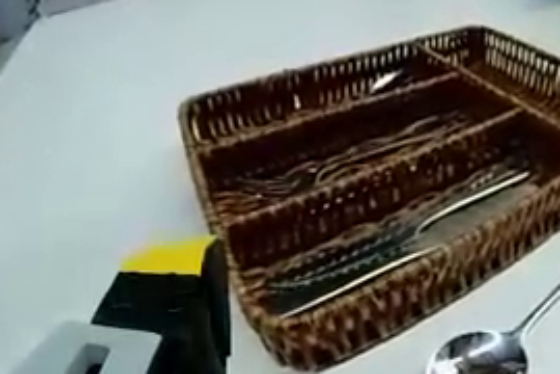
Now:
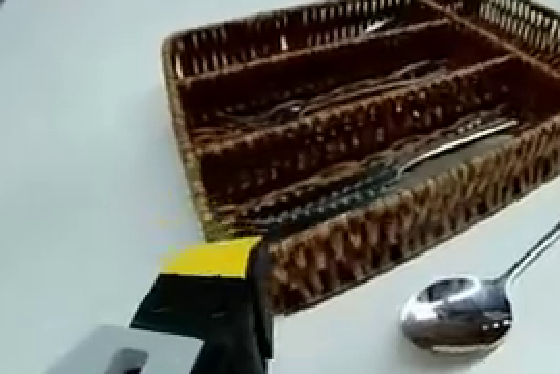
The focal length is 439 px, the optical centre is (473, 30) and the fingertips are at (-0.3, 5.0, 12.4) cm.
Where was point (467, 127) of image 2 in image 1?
[479, 183]
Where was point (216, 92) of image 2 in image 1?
[236, 158]
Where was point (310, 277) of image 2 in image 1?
[339, 338]
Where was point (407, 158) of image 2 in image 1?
[423, 217]
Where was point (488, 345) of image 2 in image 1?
out of view
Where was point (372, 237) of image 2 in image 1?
[395, 299]
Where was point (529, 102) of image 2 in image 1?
[538, 151]
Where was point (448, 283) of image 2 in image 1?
[468, 337]
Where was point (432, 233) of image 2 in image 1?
[450, 291]
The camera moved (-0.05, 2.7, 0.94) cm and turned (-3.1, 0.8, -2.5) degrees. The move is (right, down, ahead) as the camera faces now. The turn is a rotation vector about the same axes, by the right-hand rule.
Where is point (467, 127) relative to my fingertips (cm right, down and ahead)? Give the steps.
Match in image 1: (479, 183)
Lens distortion: too large to triangulate
Estimated depth ≈ 32.1 cm
Right of the camera = (x - centre x) · depth / focal length = (467 - 473) · 32.1 / 439 = -0.4 cm
Down from the camera = (y - centre y) · depth / focal length = (127 - 30) · 32.1 / 439 = 7.1 cm
Offset = (right, down, depth) - fingertips = (-0.4, 7.1, 32.1) - (-0.3, 5.0, 12.4) = (-0.1, 2.1, 19.7) cm
Would the fingertips close on that exact spot? no
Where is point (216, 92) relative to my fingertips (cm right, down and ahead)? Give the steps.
Match in image 1: (236, 158)
Lens distortion: too large to triangulate
Estimated depth ≈ 27.6 cm
Right of the camera ≈ -18.6 cm
Down from the camera ≈ 4.4 cm
Offset = (right, down, depth) - fingertips = (-18.6, 4.4, 27.6) - (-0.3, 5.0, 12.4) = (-18.3, -0.6, 15.2) cm
Would the fingertips close on that exact spot? no
